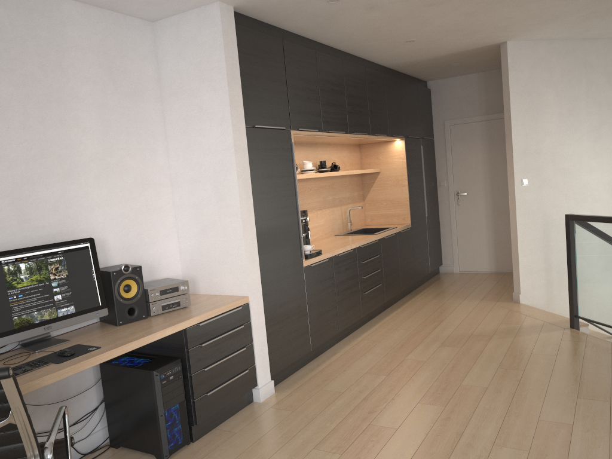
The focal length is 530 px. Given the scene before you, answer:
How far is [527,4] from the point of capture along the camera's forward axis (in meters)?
4.13

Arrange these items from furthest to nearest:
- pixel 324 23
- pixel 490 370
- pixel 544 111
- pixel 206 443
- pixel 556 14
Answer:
pixel 544 111 > pixel 556 14 > pixel 324 23 > pixel 490 370 > pixel 206 443

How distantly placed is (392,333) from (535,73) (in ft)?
10.0

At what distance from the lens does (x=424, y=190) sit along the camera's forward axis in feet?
22.8

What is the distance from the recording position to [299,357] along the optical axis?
4.15 metres

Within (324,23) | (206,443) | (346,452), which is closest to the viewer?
(346,452)

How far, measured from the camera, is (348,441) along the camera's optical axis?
302 cm

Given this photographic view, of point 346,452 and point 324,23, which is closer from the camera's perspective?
point 346,452

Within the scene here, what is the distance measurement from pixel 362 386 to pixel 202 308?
1297 millimetres

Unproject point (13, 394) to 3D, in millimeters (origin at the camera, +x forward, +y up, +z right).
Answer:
(1752, -544, -967)

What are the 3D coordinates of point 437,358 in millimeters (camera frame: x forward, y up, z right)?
(4206, -1022, 1046)

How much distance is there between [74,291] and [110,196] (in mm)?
705

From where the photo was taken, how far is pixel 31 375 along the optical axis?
7.73ft

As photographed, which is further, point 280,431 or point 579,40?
point 579,40

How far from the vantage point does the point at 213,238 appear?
3708mm

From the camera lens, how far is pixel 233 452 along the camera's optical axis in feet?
9.91

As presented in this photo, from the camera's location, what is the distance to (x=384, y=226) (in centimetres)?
641

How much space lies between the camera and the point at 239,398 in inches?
140

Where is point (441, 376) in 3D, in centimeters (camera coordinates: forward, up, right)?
(383, -106, 98)

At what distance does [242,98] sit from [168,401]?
200 cm

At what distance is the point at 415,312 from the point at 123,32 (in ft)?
12.6

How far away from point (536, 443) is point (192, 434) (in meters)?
1.94

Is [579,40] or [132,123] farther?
[579,40]
